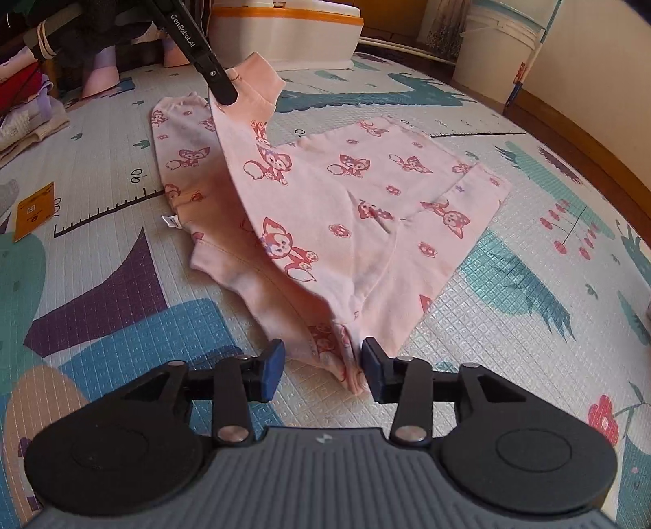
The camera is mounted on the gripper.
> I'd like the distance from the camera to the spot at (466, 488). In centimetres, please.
3.8 centimetres
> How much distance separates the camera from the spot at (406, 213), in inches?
10.8 inches
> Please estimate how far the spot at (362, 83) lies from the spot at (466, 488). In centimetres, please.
73.4 centimetres
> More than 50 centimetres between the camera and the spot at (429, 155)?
no
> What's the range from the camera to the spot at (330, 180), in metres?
0.265 metres
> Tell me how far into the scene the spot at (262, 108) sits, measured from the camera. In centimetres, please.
25.8 centimetres
